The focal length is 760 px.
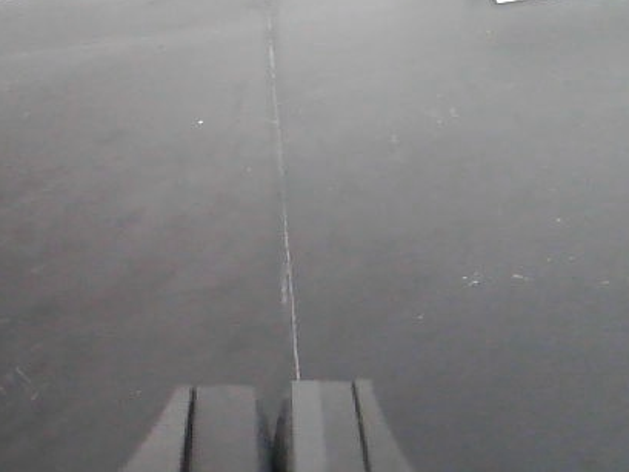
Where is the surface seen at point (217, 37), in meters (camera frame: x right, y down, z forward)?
(-0.078, -0.160, 0.611)

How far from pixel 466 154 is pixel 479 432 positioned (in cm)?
19.3

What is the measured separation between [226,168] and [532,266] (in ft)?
0.60

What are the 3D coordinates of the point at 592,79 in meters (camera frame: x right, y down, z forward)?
(0.171, -0.097, 0.481)

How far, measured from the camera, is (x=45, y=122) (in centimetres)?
51.4

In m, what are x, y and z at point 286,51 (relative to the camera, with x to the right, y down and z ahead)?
(-0.021, -0.139, 0.572)

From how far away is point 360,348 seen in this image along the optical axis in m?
0.31

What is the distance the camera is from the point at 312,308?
12.95 inches

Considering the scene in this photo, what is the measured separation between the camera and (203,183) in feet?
1.40

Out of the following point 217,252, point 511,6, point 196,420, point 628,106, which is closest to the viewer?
point 196,420

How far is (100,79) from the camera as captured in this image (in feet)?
1.86

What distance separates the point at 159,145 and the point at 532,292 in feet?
0.82

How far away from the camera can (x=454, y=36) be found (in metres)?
0.56

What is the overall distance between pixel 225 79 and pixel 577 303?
315 millimetres

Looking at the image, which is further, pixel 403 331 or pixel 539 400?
pixel 403 331

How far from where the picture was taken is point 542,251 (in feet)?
1.14

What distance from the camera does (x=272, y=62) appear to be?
558 mm

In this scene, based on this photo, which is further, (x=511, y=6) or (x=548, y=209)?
(x=511, y=6)

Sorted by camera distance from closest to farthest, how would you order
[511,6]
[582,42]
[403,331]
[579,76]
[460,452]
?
[460,452]
[403,331]
[579,76]
[582,42]
[511,6]

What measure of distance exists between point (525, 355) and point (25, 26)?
558 mm

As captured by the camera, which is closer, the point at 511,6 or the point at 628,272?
the point at 628,272

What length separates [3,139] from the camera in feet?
1.63

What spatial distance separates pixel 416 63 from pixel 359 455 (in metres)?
0.46
